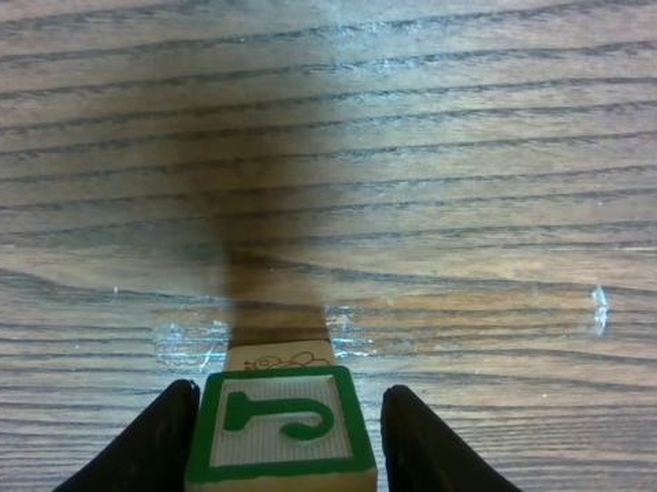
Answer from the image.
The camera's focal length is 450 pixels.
Please tell me the depth of the spot at (x=513, y=23) as seen from the camera. I need it in mm. -> 110
How much further from the lens than the spot at (x=67, y=213) is the spot at (x=561, y=436) in mm? -> 38
depth of the spot at (x=147, y=101)
I need it in mm. -> 104
From the camera, how far is the spot at (x=43, y=454) in mm? -> 126
The spot at (x=457, y=78) is how far from the camera in mm? -> 111
